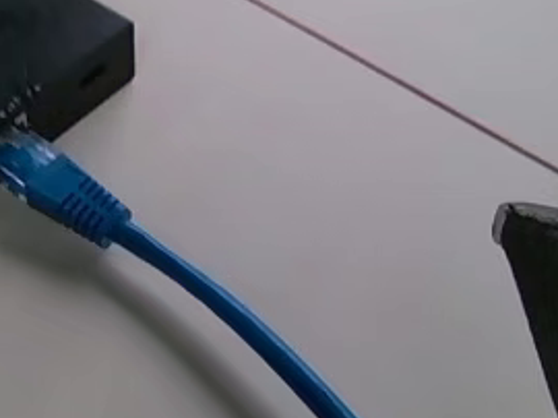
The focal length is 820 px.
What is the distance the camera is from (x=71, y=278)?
159mm

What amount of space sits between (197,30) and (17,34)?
5.2 centimetres

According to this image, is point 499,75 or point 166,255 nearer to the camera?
point 166,255

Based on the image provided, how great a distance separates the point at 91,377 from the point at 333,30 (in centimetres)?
11.6

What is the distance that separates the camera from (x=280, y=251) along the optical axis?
6.68 inches

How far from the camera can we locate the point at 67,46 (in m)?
0.176

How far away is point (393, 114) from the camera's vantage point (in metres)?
0.200

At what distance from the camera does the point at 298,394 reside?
146 millimetres

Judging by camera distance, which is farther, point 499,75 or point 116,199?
point 499,75

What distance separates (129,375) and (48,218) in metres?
0.041

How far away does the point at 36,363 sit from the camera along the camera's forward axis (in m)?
0.147

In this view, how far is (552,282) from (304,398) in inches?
2.37

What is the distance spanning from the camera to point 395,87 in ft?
0.677

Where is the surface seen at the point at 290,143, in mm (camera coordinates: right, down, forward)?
(2, -15, 190)

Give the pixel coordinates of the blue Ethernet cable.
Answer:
[311,387]

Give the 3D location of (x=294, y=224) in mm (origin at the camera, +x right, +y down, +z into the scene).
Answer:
(3, 3, 175)

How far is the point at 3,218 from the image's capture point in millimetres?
166
